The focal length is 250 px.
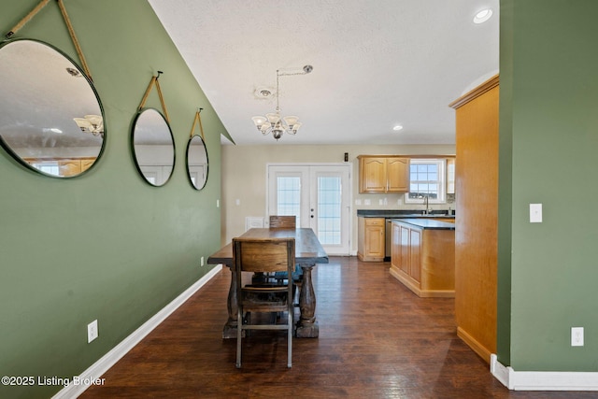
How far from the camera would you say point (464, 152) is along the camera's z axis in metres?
2.03

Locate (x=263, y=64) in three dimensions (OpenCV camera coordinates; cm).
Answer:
(-44, -163, 297)

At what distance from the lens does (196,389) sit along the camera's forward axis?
152 centimetres

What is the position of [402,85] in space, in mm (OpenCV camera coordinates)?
(1418, -1566, 3365)

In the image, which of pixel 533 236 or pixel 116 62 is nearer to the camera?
pixel 533 236

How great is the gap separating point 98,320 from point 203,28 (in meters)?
2.72

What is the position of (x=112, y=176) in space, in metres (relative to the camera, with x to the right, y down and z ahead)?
(-1.37, -0.17, 1.80)

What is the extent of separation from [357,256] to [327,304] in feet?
8.48

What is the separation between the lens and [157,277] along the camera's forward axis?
7.74 feet

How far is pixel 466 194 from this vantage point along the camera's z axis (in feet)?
6.54

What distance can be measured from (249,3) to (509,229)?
8.92 feet

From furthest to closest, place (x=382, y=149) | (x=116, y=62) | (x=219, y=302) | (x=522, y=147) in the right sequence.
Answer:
(x=382, y=149)
(x=219, y=302)
(x=116, y=62)
(x=522, y=147)

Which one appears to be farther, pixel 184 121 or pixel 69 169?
pixel 184 121

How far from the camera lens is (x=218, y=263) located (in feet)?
6.03

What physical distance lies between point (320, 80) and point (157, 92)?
196cm

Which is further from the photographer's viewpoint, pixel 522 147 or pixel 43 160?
pixel 522 147

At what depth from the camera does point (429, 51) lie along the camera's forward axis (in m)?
2.78

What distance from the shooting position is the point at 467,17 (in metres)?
2.35

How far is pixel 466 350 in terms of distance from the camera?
1.92 m

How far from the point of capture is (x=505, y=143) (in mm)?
1545

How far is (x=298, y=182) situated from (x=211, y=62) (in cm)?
288

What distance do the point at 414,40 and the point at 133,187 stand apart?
3117 mm

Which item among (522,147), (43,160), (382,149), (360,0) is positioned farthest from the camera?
(382,149)
